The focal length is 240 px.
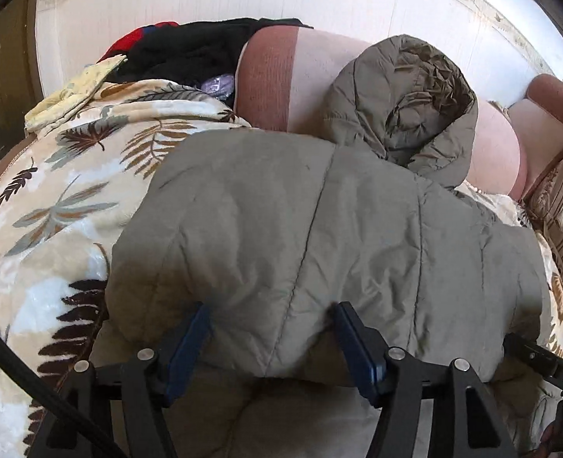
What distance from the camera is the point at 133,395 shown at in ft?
0.15

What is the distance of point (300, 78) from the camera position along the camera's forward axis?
35.8 centimetres

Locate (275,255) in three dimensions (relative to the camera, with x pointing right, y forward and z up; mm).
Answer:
(-3, 118, -13)

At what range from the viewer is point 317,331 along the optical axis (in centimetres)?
10.3

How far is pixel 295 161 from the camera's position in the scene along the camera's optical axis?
0.553ft

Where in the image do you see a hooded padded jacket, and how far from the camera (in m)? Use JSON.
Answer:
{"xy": [312, 225], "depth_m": 0.134}

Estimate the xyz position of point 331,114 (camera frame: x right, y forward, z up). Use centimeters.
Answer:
(6.4, 27.5, 14.6)

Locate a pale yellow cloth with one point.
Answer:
(76, 89)

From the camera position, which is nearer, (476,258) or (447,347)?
(447,347)

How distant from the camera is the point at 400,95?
1.024ft

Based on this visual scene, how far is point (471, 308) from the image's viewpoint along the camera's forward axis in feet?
0.37

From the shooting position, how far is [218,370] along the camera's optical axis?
0.10 m

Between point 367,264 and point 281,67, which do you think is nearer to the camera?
point 367,264

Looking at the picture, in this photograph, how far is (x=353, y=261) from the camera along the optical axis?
0.13 metres

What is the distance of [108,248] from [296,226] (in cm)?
15.6

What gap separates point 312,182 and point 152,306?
0.12 meters

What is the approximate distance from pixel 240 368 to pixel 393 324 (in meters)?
0.08

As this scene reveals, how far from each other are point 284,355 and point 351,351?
1.19 inches

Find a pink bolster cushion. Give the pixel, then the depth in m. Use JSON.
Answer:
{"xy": [285, 89], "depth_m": 0.371}

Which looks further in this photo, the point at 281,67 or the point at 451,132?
the point at 281,67
